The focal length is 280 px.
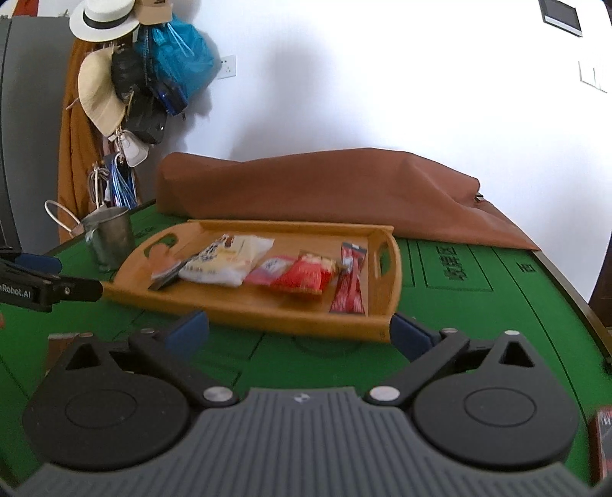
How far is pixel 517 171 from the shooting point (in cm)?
77.3

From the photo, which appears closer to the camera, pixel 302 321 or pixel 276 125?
pixel 302 321

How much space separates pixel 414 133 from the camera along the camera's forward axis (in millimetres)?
856

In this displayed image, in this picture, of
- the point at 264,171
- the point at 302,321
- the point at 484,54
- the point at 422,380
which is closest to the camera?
the point at 422,380

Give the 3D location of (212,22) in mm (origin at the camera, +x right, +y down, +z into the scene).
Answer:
(-366, -910, 874)

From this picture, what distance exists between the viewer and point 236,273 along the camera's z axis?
31.9 centimetres

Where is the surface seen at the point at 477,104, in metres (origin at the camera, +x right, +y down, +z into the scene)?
(0.593, -0.464, 0.742)

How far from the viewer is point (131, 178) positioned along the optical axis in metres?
0.909

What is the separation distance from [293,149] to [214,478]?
1.047m

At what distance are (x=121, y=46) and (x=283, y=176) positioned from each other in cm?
83.1

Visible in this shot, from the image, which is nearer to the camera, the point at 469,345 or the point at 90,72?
the point at 469,345

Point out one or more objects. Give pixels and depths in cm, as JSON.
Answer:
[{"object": "wooden tray", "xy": [267, 311], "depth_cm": 26.0}, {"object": "red stick pack", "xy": [349, 282], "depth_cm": 30.6}, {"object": "metal cup", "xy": [109, 234], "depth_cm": 37.7}]

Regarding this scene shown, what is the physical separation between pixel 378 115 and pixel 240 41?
1.995ft

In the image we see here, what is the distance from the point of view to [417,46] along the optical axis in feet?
2.385

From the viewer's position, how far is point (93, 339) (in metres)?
0.071

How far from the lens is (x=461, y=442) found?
0.122 feet

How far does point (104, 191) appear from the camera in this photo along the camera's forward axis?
3.002 feet

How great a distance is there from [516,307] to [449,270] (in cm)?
11.9
